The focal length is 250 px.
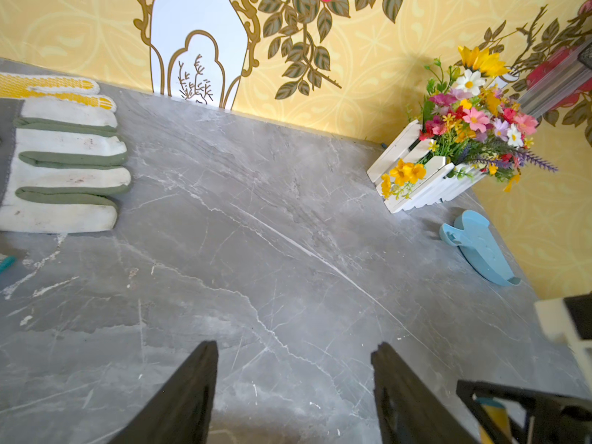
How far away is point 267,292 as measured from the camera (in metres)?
0.281

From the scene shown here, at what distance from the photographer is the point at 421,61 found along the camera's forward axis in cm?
43.1

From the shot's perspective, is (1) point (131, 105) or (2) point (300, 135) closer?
(1) point (131, 105)

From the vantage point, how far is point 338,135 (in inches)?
20.67

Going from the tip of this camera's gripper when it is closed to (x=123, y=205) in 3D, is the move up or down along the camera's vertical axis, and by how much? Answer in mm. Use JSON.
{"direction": "up", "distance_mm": 64}

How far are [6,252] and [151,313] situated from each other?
4.96 inches

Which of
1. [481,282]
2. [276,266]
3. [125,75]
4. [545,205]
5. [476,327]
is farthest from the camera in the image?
[545,205]

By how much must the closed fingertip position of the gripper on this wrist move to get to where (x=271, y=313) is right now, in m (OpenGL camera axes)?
(-0.024, -0.045, -0.174)

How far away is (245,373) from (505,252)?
569mm

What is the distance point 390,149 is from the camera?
0.421m

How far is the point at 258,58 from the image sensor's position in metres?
0.371

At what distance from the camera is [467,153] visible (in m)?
0.364

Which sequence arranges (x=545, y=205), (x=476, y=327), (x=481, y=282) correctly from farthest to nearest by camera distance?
(x=545, y=205), (x=481, y=282), (x=476, y=327)

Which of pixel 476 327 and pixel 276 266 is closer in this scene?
pixel 276 266

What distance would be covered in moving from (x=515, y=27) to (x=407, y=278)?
435 millimetres

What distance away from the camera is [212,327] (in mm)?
241

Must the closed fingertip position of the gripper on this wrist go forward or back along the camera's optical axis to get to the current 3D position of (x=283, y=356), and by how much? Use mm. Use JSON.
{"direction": "forward", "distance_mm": 158}

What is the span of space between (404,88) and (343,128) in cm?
12.9

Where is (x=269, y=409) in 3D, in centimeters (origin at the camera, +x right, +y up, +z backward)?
(-2.4, -15.9, -22.8)

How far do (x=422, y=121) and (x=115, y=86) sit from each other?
449 millimetres

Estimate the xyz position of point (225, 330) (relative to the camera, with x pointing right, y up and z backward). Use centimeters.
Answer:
(-6.9, -9.9, -24.4)

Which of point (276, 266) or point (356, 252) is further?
point (356, 252)

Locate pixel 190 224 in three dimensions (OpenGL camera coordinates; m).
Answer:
(-0.121, -0.002, -0.281)

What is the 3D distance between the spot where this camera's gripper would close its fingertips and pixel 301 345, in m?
0.187

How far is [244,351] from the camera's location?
0.795 feet

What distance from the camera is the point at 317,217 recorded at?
1.201 feet

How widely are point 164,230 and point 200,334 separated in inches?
4.34
